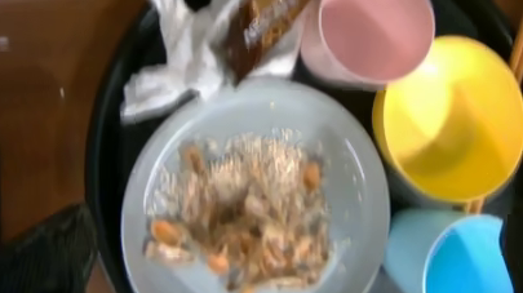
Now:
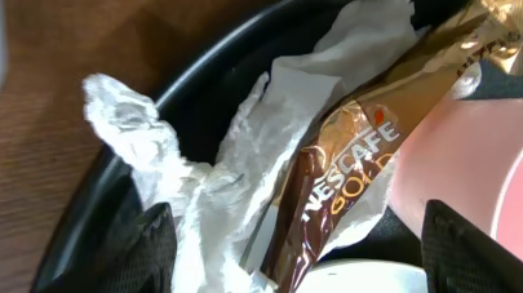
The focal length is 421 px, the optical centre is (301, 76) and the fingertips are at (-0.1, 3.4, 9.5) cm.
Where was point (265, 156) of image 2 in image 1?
[226, 3]
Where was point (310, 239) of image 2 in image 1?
[250, 52]
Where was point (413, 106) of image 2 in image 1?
out of view
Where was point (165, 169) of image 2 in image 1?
[176, 7]
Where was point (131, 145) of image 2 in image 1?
out of view
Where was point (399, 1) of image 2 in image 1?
out of view
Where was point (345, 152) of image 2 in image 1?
[270, 8]
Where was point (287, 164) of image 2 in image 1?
[236, 5]
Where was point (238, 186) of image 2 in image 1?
[211, 17]
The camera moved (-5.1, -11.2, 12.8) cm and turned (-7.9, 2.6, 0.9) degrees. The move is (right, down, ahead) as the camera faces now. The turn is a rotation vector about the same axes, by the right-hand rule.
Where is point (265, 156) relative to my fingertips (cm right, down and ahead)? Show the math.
Same point in image 1: (226, 3)
Lens distortion: small
With the camera's turn undone = (226, 3) rotated by (7.9, -2.6, -0.9) degrees = (201, -58)
Shift in y = -58 - 156 = -214 px
Pixels from centre = -58 - 76 = -134 px
Depth = (focal length * move down - pixels from centre * move ahead) / shift = (421 * (-11.2) - (-134) * 12.8) / (-214) = (-4715.2 - (-1715.2)) / (-214) = -3000 / (-214) = 14.0 cm
Right of the camera = (x - centre x) * depth / focal length = (265 - 301) * 14.0 / 421 = -1.2 cm
Down from the camera = (y - centre y) * depth / focal length = (156 - 76) * 14.0 / 421 = 2.7 cm
Offset = (right, down, depth) - fingertips = (-1.2, 2.7, 14.0) - (-0.1, 3.4, 9.5) = (-1.1, -0.7, 4.5) cm
Between the fingers? no
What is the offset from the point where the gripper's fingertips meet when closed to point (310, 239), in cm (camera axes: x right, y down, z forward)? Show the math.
Same point in image 1: (250, 52)
Lens distortion: small
With the camera's turn undone = (250, 52) rotated by (7.9, -2.6, -0.9) degrees = (229, -6)
Shift in y = -6 - 239 = -245 px
Pixels from centre = -6 - 76 = -82 px
Depth = (focal length * move down - pixels from centre * move ahead) / shift = (421 * (-11.2) - (-82) * 12.8) / (-245) = (-4715.2 - (-1049.6)) / (-245) = -3665.6 / (-245) = 15.0 cm
Right of the camera = (x - centre x) * depth / focal length = (310 - 301) * 15.0 / 421 = 0.3 cm
Down from the camera = (y - centre y) * depth / focal length = (239 - 76) * 15.0 / 421 = 5.8 cm
Offset = (right, down, depth) - fingertips = (0.3, 5.8, 15.0) - (-0.1, 3.4, 9.5) = (0.4, 2.4, 5.5) cm
Between the fingers? no
